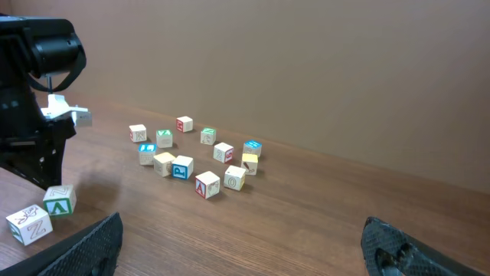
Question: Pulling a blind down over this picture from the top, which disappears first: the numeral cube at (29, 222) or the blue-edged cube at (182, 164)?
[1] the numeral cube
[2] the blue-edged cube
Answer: 2

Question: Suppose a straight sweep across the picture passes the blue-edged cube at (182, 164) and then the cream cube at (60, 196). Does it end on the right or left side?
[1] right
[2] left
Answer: 2

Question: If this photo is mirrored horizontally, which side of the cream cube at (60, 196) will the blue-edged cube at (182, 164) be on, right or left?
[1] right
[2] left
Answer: 2

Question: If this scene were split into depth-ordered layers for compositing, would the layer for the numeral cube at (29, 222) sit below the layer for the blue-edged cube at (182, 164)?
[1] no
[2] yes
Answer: 1

